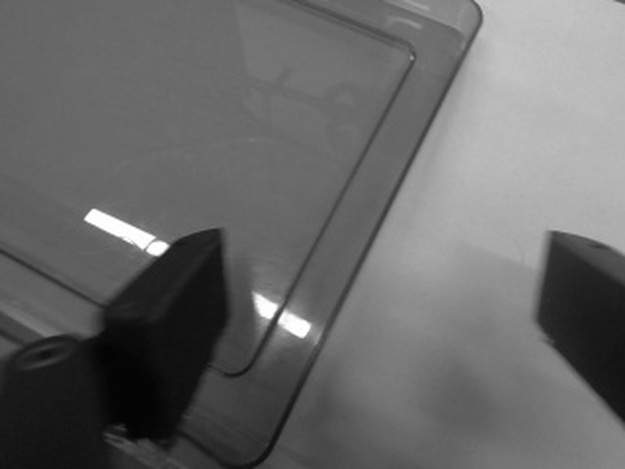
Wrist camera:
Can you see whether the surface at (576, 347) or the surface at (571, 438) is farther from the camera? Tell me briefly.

The surface at (571, 438), by depth.

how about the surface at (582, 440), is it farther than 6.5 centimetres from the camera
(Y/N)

Y

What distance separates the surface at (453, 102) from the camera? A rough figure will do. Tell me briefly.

Depth: 13 centimetres.

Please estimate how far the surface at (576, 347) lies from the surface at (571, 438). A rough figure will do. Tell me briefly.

About 5 centimetres apart.

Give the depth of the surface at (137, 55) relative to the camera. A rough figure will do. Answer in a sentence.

It's about 14 centimetres away.

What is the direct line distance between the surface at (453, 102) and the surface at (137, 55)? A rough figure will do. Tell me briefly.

Best guess: 10 centimetres.

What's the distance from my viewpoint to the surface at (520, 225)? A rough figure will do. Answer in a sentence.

The surface at (520, 225) sits about 12 centimetres away.

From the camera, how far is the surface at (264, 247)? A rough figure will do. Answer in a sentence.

The surface at (264, 247) sits about 13 centimetres away.

